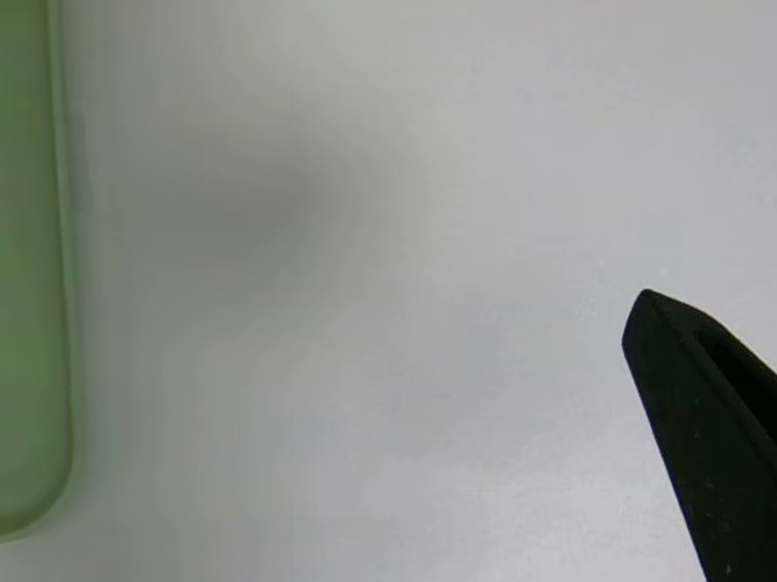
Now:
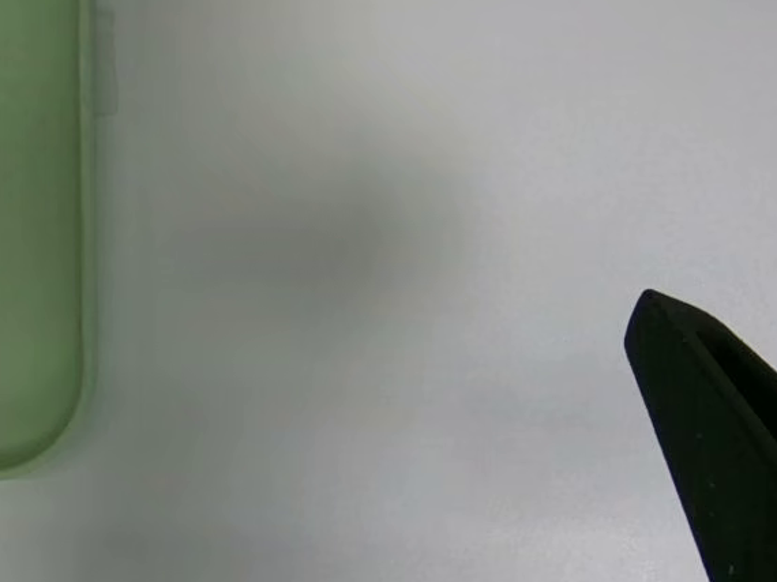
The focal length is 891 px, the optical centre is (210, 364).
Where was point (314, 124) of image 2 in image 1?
[270, 212]
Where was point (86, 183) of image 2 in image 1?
[69, 272]
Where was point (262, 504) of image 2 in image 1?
[242, 551]
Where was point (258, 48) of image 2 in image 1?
[217, 146]
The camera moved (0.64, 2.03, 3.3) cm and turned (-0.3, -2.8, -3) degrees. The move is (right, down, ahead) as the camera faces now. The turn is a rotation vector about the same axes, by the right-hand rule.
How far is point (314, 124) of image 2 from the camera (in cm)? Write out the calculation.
In image 1: (270, 212)
Lens distortion: small
With the camera's turn undone = (270, 212) rotated by (0.3, 2.8, 3) degrees = (322, 211)
Shift in y = 211 - 124 = 87 px
Pixels from centre = 211 - 364 = -153 px
Depth = (focal length * move down - pixels from centre * move ahead) / shift = (891 * 2.03 - (-153) * 3.3) / 87 = (1808.73 - (-504.9)) / 87 = 2313.63 / 87 = 26.6 cm
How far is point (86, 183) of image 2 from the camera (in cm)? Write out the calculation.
In image 1: (69, 272)
Lens distortion: small
With the camera's turn undone = (69, 272) rotated by (0.3, 2.8, 3) degrees = (118, 262)
Shift in y = 262 - 183 = 79 px
Pixels from centre = 262 - 364 = -102 px
Depth = (focal length * move down - pixels from centre * move ahead) / shift = (891 * 2.03 - (-102) * 3.3) / 79 = (1808.73 - (-336.6)) / 79 = 2145.33 / 79 = 27.2 cm
